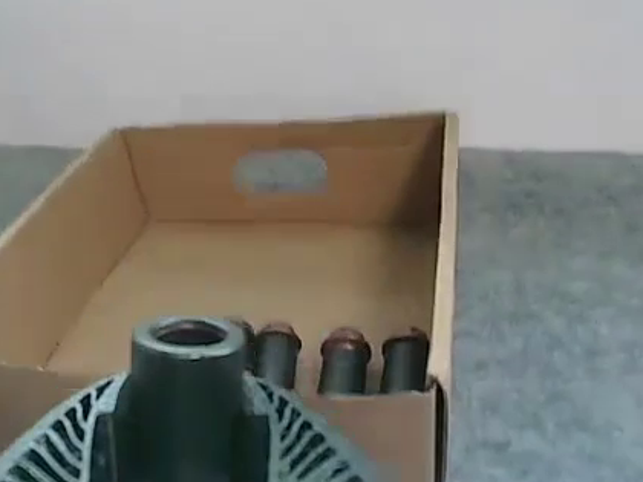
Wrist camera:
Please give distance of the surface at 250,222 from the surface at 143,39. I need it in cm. 16.8
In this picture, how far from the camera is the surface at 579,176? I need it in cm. 40.4
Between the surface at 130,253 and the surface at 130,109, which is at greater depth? surface at 130,109
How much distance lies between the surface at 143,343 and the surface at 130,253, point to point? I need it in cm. 29.0
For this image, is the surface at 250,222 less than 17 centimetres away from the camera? No
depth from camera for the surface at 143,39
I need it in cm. 47.0
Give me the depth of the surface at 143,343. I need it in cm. 11.1
